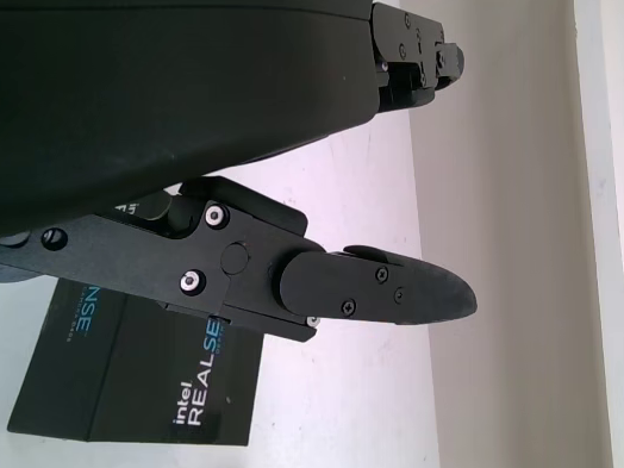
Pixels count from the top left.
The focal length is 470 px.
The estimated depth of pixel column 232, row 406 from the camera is 0.200 m.
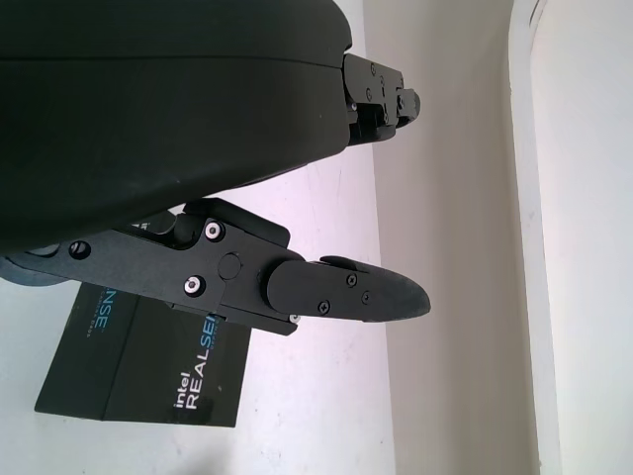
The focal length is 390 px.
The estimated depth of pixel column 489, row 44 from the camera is 0.487 m.
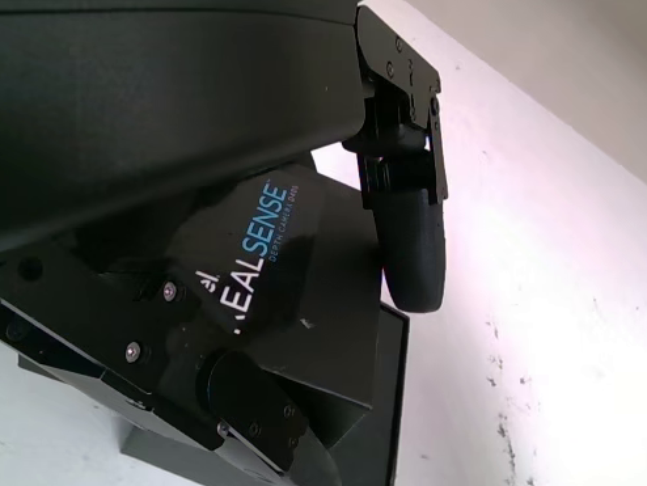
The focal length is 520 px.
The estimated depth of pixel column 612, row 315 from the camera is 0.398 m.
